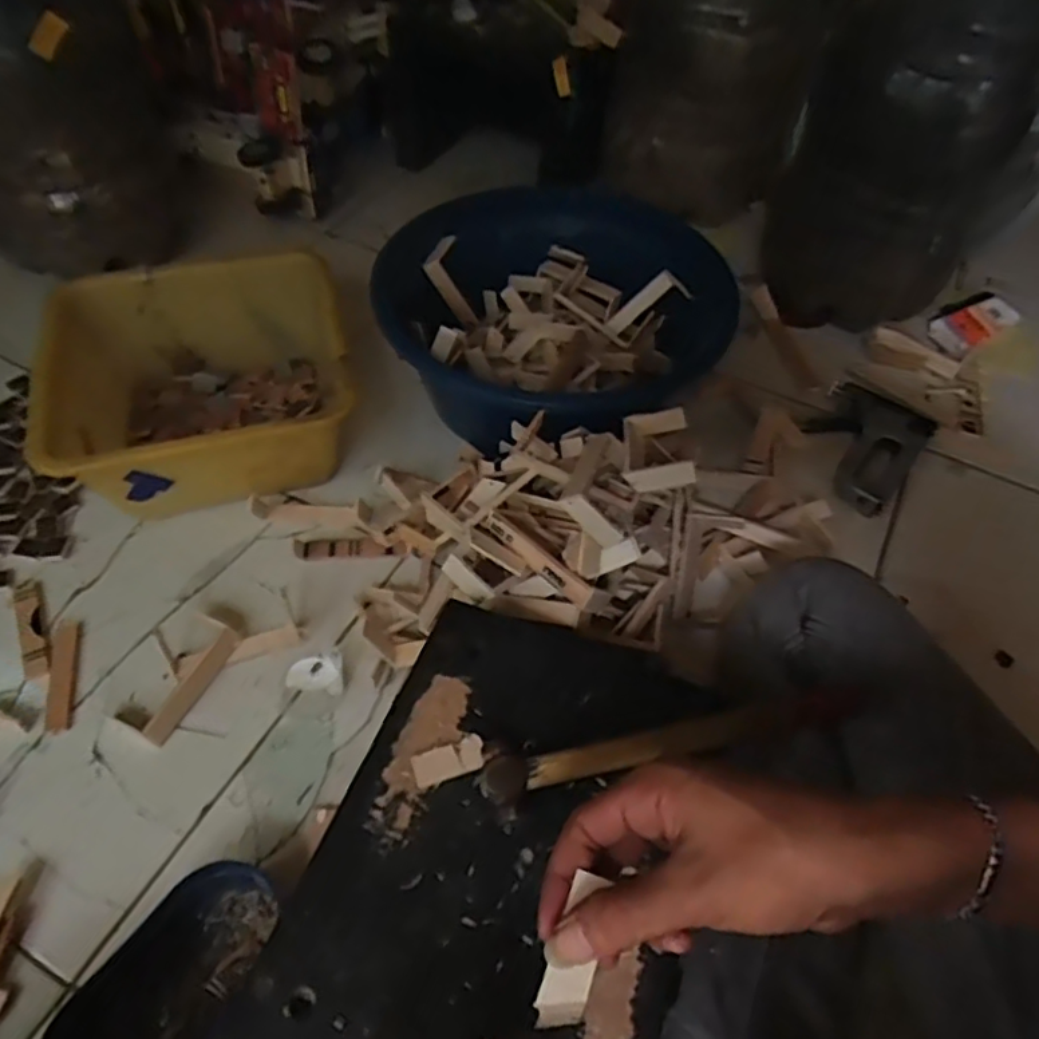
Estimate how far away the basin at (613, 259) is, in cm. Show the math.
Edge pixels: (373, 312), (740, 312)
Physical size ~ 38.7 cm
Size in pixels = 740 - 373 = 367 px
Focal length ~ 750 px
Distance from the camera = focal length * physical size / size in pixels = 750 * 38.7 / 367 = 79.1 cm
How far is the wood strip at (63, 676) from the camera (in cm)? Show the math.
Edge pixels: (68, 619), (56, 733)
Physical size ~ 9.4 cm
Size in pixels = sqrt((68 - 56)**2 + (733 - 619)**2) = 115 px
Distance from the camera = focal length * physical size / size in pixels = 750 * 9.4 / 115 = 61.3 cm
